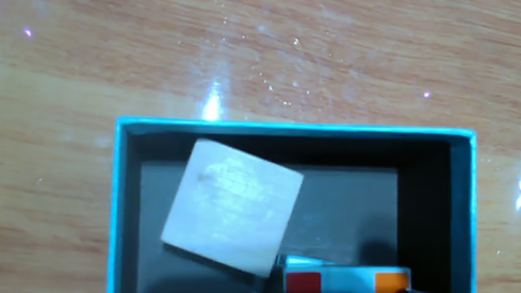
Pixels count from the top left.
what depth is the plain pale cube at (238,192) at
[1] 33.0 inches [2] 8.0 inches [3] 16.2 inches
[2] 8.0 inches
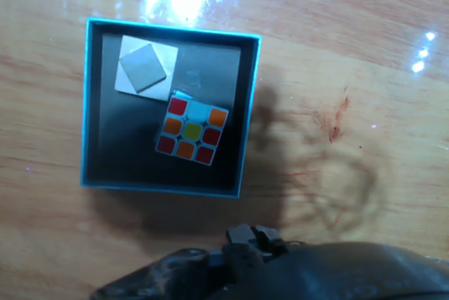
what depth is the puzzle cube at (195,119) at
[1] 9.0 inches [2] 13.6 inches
[2] 13.6 inches
